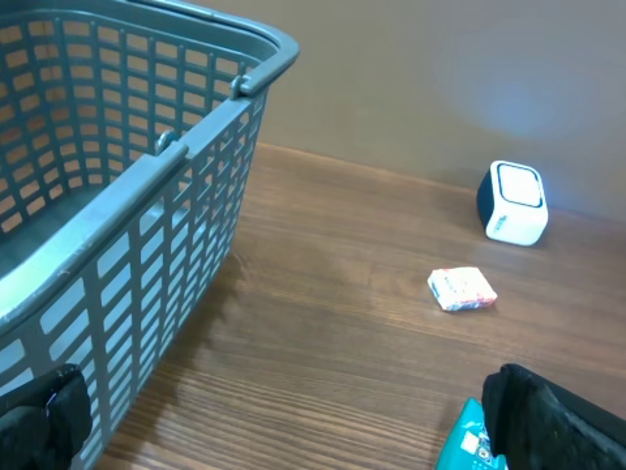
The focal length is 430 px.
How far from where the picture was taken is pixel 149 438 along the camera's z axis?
36.6 cm

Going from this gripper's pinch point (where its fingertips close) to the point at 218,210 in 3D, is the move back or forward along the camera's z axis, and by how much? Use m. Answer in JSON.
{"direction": "forward", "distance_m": 0.274}

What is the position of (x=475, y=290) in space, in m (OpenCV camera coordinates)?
(0.212, 0.073, 0.566)

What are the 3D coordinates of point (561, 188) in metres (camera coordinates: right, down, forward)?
(0.464, -0.087, 0.810)

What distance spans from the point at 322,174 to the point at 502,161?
0.309 metres

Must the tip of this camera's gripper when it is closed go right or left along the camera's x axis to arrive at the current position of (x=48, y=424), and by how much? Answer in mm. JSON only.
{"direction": "left", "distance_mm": 46}

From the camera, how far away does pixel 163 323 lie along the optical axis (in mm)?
343

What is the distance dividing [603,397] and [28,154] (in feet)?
2.348

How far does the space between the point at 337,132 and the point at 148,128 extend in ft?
1.232

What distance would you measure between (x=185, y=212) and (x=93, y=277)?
103 millimetres

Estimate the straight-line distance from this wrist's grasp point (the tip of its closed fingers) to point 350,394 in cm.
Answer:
37.2

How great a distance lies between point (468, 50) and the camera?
2.212 ft

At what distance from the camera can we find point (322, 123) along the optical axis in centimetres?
77.5

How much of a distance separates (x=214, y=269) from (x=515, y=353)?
14.93 inches

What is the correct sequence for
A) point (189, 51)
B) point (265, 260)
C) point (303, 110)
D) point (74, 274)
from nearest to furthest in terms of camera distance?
point (74, 274) → point (189, 51) → point (265, 260) → point (303, 110)

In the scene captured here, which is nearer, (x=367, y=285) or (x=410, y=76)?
(x=367, y=285)

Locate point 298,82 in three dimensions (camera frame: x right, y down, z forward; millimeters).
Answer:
(-27, -263, 732)

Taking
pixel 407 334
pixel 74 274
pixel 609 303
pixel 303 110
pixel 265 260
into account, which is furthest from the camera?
pixel 303 110

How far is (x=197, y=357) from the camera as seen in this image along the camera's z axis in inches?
17.16

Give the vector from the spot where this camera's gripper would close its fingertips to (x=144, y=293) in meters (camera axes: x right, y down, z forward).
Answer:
(-0.105, 0.004, 0.175)

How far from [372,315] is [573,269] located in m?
0.378

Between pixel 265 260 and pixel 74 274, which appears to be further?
pixel 265 260

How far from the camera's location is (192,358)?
1.422ft

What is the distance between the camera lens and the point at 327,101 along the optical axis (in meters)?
0.749

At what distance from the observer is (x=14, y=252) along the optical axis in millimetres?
452

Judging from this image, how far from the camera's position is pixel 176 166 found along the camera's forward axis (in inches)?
8.35

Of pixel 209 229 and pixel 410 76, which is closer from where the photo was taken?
pixel 209 229
